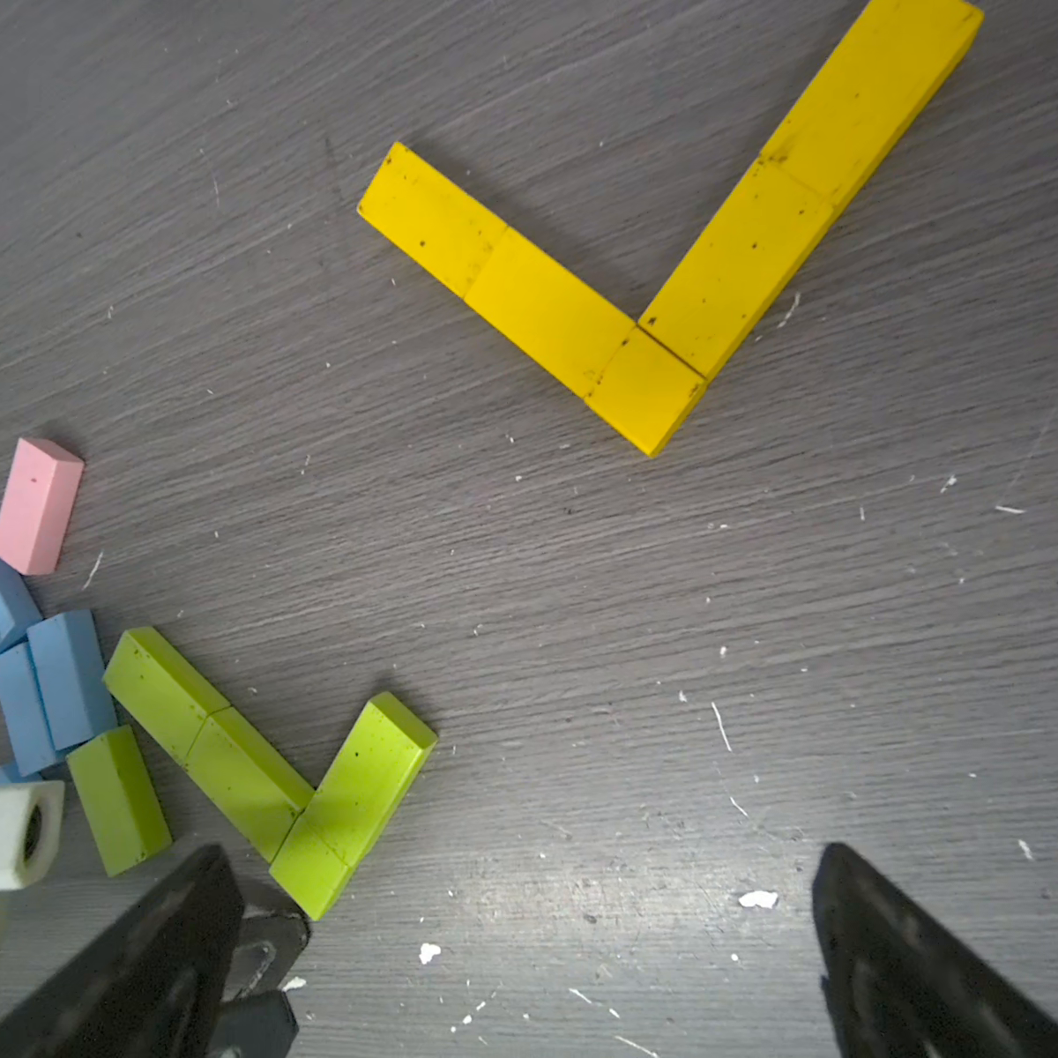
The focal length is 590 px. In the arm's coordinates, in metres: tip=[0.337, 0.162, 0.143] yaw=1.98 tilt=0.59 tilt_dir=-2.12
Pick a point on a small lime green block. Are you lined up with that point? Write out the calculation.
Small lime green block: pixel (108, 769)
Spot straight below the gripper: (666, 686)
Offset right in the picture ≈ -0.270 m
Offset up in the picture ≈ -0.060 m
Picture right, in the arm's axes = (cos(yaw), sin(yaw)) = (cos(1.98), sin(1.98)) = (-0.398, 0.917)
Picture up, in the arm's axes = (-sin(yaw), cos(yaw)) = (-0.917, -0.398)
Move = offset right * picture right + offset up * picture up = -0.270 * (-0.398, 0.917) + (-0.060) * (-0.917, -0.398) = (0.162, -0.224) m
Goal = tip + move = (0.337, 0.162) + (0.162, -0.224) = (0.499, -0.062) m
Distance to move = sqrt(0.162^2 + (-0.224)^2) = 0.276 m
Lined up (within 0.02 m)? 0.276 >= 0.02, so no
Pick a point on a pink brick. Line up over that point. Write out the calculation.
Pink brick: pixel (43, 482)
Spot straight below the gripper: (666, 686)
Offset right in the picture ≈ -0.308 m
Offset up in the picture ≈ 0.074 m
Picture right, in the arm's axes = (cos(yaw), sin(yaw)) = (cos(1.98), sin(1.98)) = (-0.398, 0.917)
Picture up, in the arm's axes = (-sin(yaw), cos(yaw)) = (-0.917, -0.398)
Move = offset right * picture right + offset up * picture up = -0.308 * (-0.398, 0.917) + 0.074 * (-0.917, -0.398) = (0.055, -0.312) m
Goal = tip + move = (0.337, 0.162) + (0.055, -0.312) = (0.392, -0.150) m
Distance to move = sqrt(0.055^2 + (-0.312)^2) = 0.317 m
Lined up before moving (within 0.02 m)? 0.317 >= 0.02, so no
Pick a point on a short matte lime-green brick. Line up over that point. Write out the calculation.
Short matte lime-green brick: pixel (237, 765)
Spot straight below the gripper: (666, 686)
Offset right in the picture ≈ -0.187 m
Offset up in the picture ≈ -0.046 m
Picture right, in the arm's axes = (cos(yaw), sin(yaw)) = (cos(1.98), sin(1.98)) = (-0.398, 0.917)
Picture up, in the arm's axes = (-sin(yaw), cos(yaw)) = (-0.917, -0.398)
Move = offset right * picture right + offset up * picture up = -0.187 * (-0.398, 0.917) + (-0.046) * (-0.917, -0.398) = (0.117, -0.153) m
Goal = tip + move = (0.337, 0.162) + (0.117, -0.153) = (0.454, 0.009) m
Distance to move = sqrt(0.117^2 + (-0.153)^2) = 0.193 m
Lined up before moving (within 0.02 m)? 0.193 >= 0.02, so no
